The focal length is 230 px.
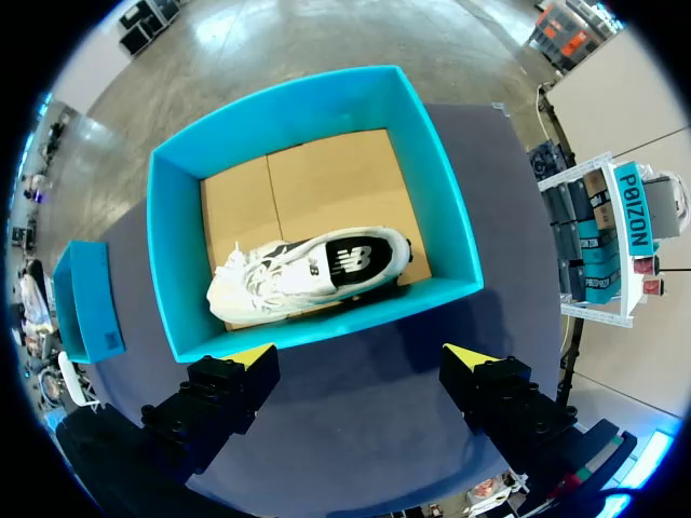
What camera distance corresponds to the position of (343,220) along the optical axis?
13.46 inches

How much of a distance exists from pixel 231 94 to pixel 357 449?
1949mm

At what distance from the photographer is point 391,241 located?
0.226 metres

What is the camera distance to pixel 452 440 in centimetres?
34.9

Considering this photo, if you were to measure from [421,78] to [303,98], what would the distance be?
1.426 m

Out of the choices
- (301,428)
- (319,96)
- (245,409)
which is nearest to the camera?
(245,409)

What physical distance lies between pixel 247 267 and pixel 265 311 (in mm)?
58

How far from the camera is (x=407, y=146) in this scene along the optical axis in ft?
0.932

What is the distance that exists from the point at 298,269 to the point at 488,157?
40.4cm

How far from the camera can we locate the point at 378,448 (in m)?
0.343

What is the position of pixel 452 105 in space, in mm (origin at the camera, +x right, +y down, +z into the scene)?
(193, -336, 361)

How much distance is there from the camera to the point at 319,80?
210 millimetres

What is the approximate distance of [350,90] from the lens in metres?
0.239

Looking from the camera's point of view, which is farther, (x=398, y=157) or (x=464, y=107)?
(x=464, y=107)

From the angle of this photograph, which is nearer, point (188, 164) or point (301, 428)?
point (188, 164)

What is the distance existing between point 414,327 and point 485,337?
0.471 ft

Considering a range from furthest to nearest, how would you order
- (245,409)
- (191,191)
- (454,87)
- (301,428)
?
(454,87), (301,428), (191,191), (245,409)

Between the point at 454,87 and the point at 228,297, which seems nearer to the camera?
the point at 228,297

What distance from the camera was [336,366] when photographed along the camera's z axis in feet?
1.122

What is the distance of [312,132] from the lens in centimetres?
31.5

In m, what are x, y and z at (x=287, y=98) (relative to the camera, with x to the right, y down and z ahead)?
(-0.095, -0.216, 0.226)

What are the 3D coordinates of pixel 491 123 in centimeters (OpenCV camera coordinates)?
(28.5, -30.9, 36.3)

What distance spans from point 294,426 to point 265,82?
70.02 inches
